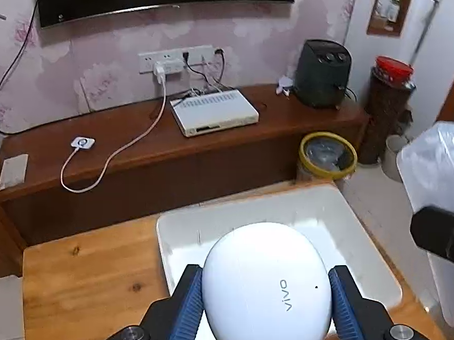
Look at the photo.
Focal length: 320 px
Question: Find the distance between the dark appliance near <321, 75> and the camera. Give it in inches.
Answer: The depth is 52.2in.

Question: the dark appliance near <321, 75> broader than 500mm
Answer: No.

